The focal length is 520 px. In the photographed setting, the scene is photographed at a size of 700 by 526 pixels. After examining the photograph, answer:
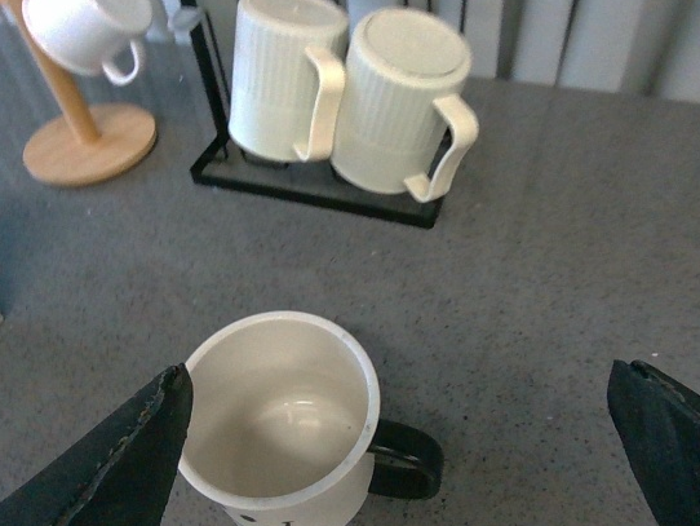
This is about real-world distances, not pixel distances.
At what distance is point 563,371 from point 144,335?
0.909 ft

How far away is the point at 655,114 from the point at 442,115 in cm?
29.5

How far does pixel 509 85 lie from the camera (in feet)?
1.75

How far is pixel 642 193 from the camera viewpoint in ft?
1.36

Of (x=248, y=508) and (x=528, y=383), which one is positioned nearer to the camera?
(x=248, y=508)

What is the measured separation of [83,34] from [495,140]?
35.2 cm

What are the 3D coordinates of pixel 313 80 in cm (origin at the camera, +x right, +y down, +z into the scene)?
(-2.4, -11.7, 32.8)

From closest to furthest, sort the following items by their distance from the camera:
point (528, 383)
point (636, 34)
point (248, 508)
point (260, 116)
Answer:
point (248, 508) → point (528, 383) → point (260, 116) → point (636, 34)

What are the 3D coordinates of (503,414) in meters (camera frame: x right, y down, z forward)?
(0.089, 0.088, 0.302)

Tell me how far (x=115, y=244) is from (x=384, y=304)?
0.22 meters

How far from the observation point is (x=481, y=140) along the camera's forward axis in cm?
47.6

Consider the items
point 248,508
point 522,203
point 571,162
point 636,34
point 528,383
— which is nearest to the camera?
point 248,508

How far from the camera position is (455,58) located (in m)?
0.30

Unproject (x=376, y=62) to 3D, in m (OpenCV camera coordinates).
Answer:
(0.015, -0.113, 0.290)

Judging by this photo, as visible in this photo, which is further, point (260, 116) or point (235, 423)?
point (260, 116)

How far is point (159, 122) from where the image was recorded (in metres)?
0.53

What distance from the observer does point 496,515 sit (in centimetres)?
26.7

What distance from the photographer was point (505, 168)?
44.7cm

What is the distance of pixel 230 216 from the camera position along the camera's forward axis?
425mm

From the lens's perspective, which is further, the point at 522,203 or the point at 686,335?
the point at 522,203

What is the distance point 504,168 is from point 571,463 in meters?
0.25

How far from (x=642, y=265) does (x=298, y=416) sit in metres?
0.26

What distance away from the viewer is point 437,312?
352mm
